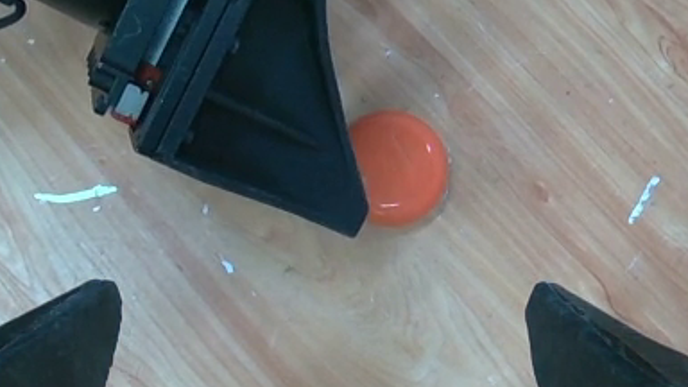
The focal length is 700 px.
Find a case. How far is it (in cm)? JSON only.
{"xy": [398, 165], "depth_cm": 28.7}
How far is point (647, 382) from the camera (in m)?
0.09
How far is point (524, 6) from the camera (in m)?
0.33
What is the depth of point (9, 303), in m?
0.28
